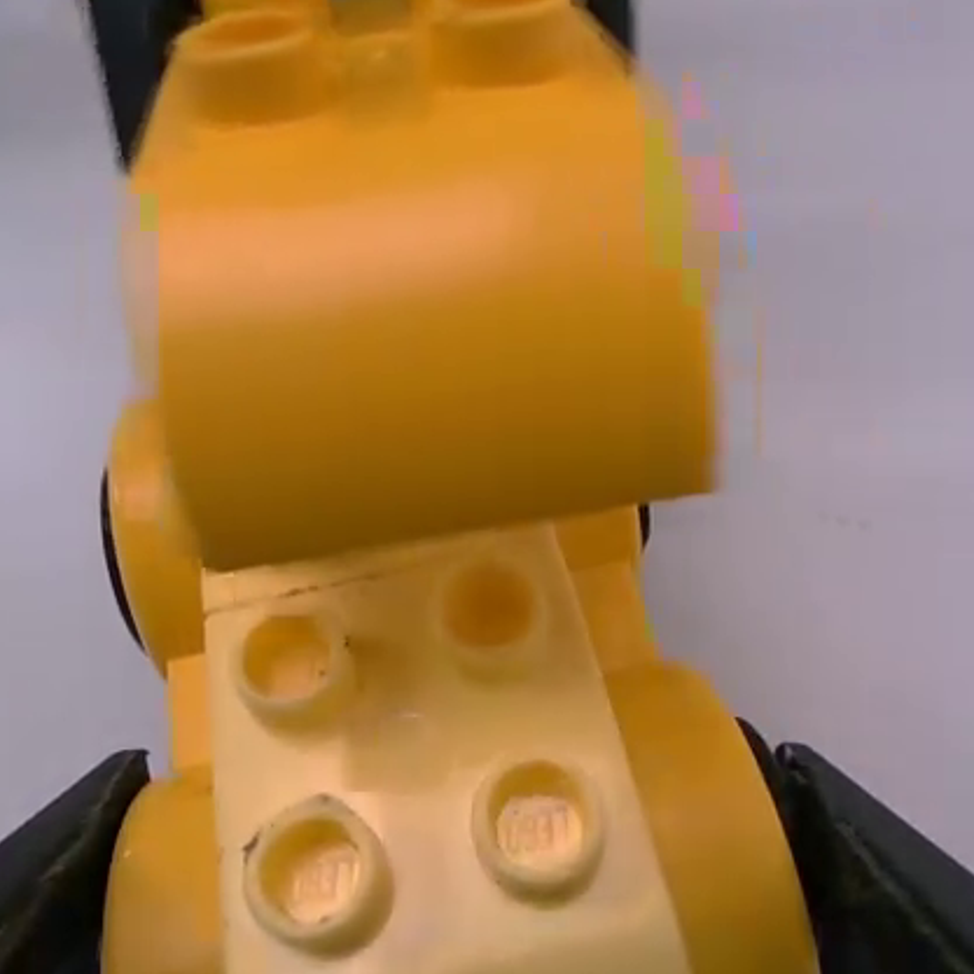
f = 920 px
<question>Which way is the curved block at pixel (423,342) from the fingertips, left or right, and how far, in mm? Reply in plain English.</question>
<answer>Just about 3 mm to the left.</answer>
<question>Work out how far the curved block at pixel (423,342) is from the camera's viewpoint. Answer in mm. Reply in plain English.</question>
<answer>Roughly 52 mm from the viewpoint.</answer>
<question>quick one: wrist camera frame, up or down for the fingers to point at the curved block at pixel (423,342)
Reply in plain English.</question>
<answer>Should be up.</answer>
